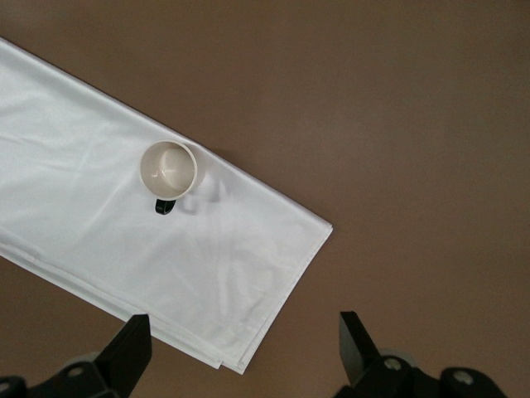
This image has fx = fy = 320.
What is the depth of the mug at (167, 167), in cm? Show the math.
Physical span ≈ 10.0 cm
Edge pixels: (156, 142), (181, 197)
Apparent span = √((181 − 156)² + (197 − 142)²) = 60 px
Distance from the camera = focal length × physical span / apparent span = 320 × 10.0 / 60 = 53.3 cm
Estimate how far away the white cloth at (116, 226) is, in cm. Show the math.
Physical span ≈ 35.7 cm
Edge pixels: (79, 296), (168, 130)
Apparent span = √((168 − 79)² + (296 − 130)²) = 188 px
Distance from the camera = focal length × physical span / apparent span = 320 × 35.7 / 188 = 60.8 cm
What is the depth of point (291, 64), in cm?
55.6
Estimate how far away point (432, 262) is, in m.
0.59
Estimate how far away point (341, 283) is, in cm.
59.8
